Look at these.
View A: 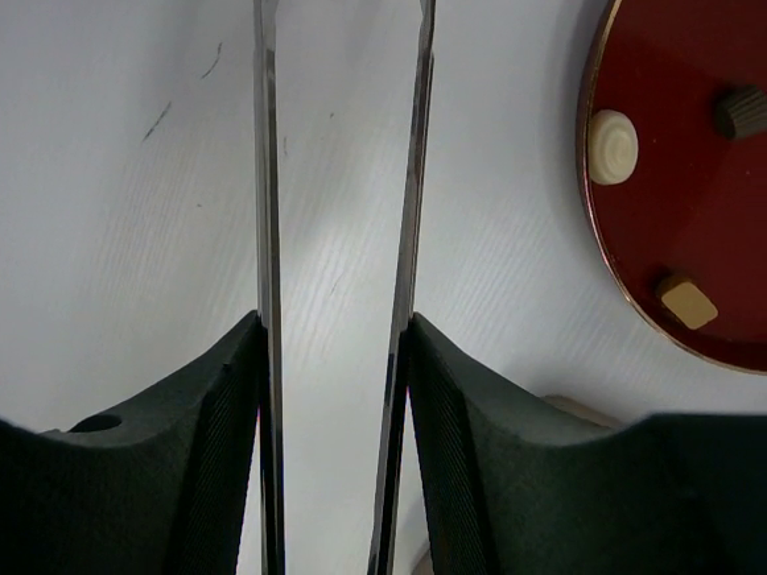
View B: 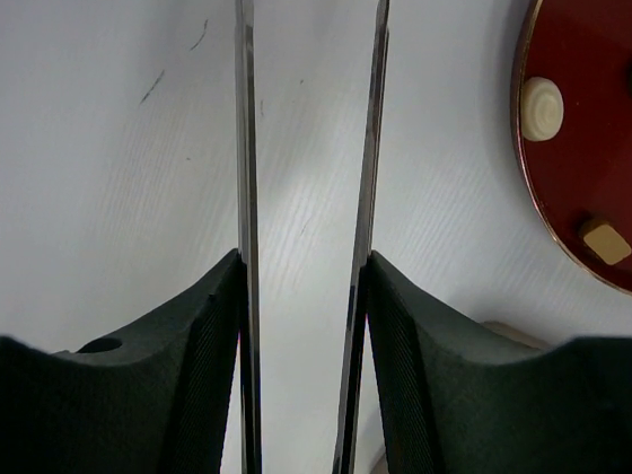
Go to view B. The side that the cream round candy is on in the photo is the right.
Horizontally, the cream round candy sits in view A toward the right.
